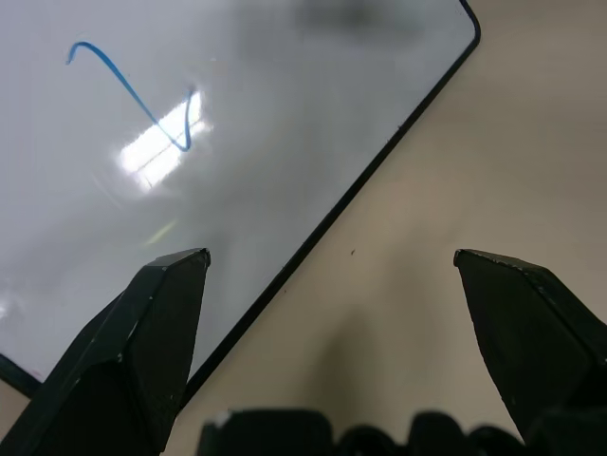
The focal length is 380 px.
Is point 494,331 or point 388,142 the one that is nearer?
point 494,331

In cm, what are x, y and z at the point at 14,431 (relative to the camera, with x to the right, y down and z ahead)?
(-4.0, 2.8, 5.2)

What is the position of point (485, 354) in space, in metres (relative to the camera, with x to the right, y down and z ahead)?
(0.043, 0.030, 0.088)

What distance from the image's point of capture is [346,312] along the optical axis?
148mm

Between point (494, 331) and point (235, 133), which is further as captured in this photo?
point (235, 133)

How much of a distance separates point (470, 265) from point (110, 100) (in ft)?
0.428

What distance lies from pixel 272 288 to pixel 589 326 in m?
0.110

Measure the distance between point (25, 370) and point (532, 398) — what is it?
5.31 inches

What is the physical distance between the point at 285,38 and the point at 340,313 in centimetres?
12.4

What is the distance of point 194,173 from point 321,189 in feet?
0.184

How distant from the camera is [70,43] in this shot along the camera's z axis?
0.415ft

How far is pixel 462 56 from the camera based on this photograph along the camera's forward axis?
8.90 inches

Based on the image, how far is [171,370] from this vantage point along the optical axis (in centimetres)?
7.3

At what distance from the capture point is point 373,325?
5.61 inches

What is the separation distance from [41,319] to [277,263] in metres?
0.083

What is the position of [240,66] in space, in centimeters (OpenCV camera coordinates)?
(-2.7, -6.9, 15.8)

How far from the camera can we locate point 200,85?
0.490ft

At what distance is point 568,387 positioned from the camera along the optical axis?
62mm

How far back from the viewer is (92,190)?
12.8cm

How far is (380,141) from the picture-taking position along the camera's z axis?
0.189 metres

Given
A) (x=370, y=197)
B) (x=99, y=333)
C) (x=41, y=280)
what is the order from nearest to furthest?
(x=99, y=333), (x=41, y=280), (x=370, y=197)

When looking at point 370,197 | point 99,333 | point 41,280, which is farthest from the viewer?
point 370,197

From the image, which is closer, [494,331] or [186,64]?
[494,331]
